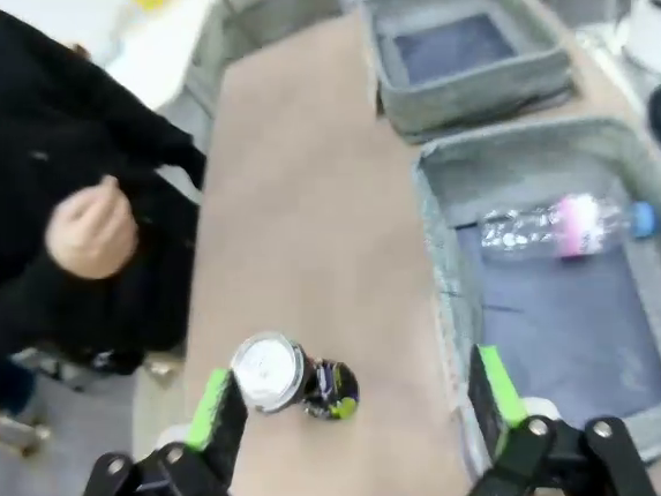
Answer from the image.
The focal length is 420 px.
Question: i need the depth for the Pepsi can at 295,378
Answer: 27.3 centimetres

Question: What's the z-distance of the surface at 351,275 from the camera?
Answer: 43.9 centimetres

Question: Report the depth difference of the surface at 447,415 with respect to the surface at 525,406.
Answer: 23.0 centimetres

Question: Give me the depth of the surface at 237,232.
Answer: 53.6 centimetres

Question: Give me the range from the camera to the surface at 68,87.
Answer: 50.6 centimetres

Question: How much distance separates the camera from the surface at 343,366?
Answer: 36.9 centimetres

